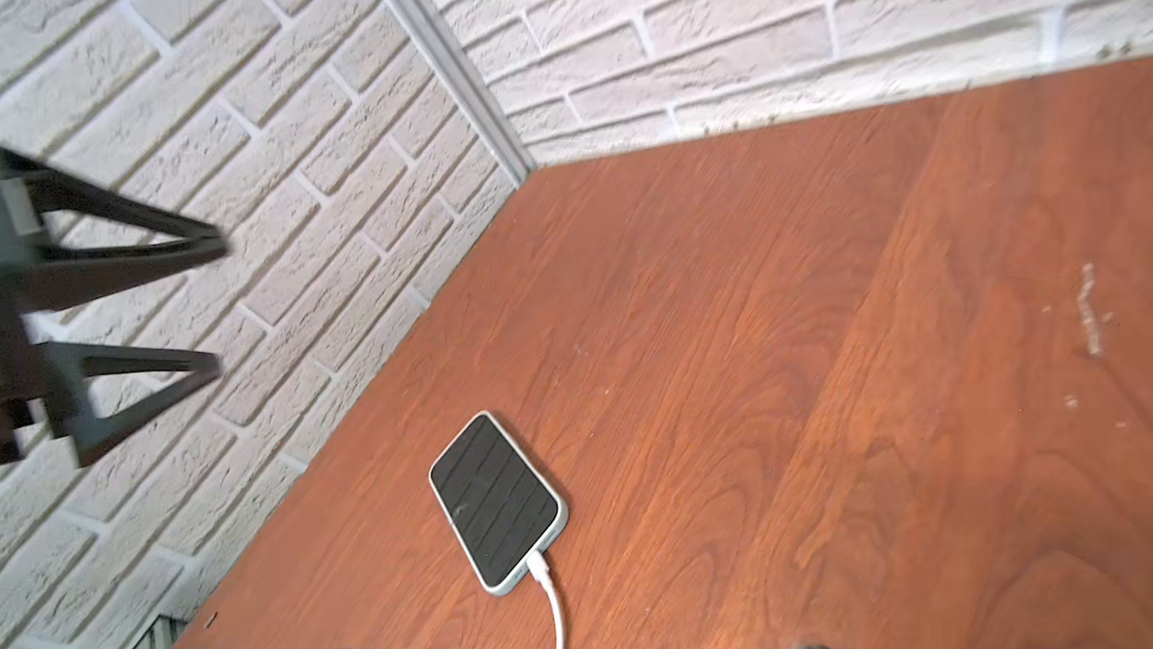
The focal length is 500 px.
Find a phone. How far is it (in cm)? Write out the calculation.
Pixel: (506, 510)
Opposite edges: (455, 533), (535, 468)
Size in the image = √((535 - 455)² + (533 - 468)²) = 103 px
True size ≈ 7.8 cm
Distance from the camera = focal length × true size / size in the image = 500 × 7.8 / 103 = 37.9 cm
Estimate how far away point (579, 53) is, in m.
0.576
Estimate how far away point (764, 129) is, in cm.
47.3
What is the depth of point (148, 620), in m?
0.584
